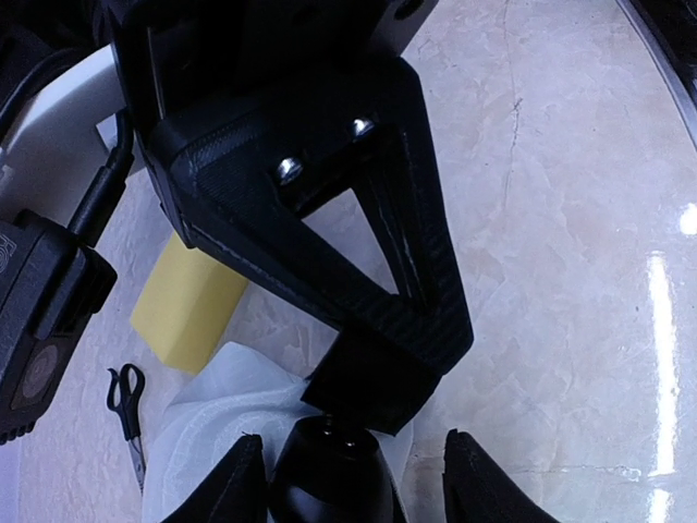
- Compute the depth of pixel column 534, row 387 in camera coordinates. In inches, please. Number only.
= 6
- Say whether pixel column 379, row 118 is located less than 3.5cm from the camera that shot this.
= No.
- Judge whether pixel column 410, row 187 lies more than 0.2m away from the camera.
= No.
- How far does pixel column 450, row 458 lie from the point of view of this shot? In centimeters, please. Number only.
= 9
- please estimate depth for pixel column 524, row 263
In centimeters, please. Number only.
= 16
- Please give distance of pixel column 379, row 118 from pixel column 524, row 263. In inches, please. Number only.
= 4
